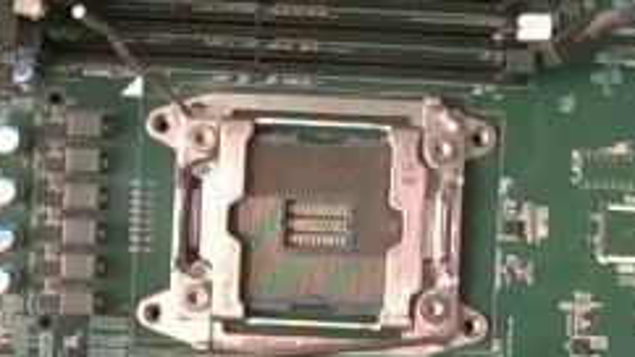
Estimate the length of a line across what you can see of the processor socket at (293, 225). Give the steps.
Physical size ≈ 8.4 cm
Edge pixels: (174, 221), (460, 231)
Apparent size = √((460 - 174)² + (231 - 221)²) = 286 px
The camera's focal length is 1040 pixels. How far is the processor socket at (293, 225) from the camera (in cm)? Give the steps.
Depth = focal length · physical size / apparent size = 1040 · 8.4 / 286 = 30.5 cm
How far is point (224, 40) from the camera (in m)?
0.307
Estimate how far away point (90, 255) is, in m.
0.302
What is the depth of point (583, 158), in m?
0.309
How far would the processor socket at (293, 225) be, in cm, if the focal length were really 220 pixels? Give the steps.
Depth = focal length · physical size / apparent size = 220 · 8.4 / 286 = 6.5 cm
